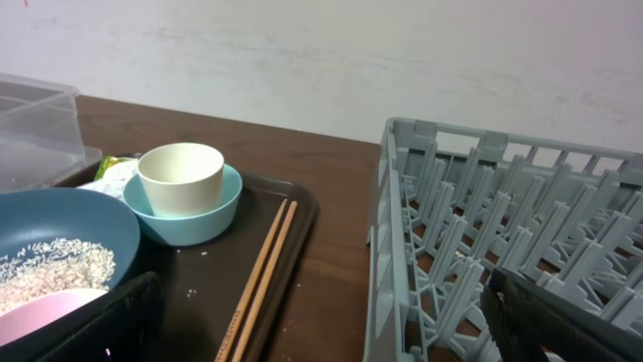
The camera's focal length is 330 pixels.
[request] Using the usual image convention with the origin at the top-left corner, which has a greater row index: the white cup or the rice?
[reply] the rice
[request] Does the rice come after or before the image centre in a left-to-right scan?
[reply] before
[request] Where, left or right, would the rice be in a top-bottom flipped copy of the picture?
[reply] left
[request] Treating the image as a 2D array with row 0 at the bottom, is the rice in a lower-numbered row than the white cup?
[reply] yes
